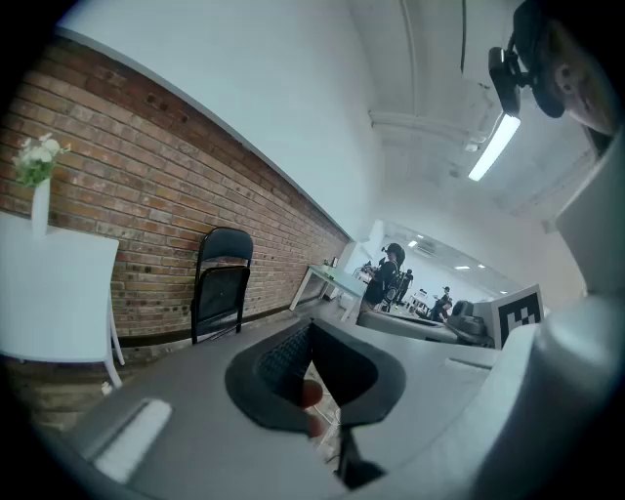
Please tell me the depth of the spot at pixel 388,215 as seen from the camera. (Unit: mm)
Roughly 2852 millimetres.

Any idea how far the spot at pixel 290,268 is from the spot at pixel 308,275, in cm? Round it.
Somewhere around 44 centimetres.

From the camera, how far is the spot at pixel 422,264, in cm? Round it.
The depth is 372 centimetres.

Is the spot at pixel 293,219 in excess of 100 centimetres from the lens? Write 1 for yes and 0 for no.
1

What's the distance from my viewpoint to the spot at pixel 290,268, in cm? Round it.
Roughly 169 centimetres.

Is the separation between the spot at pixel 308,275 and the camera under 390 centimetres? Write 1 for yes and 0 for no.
1

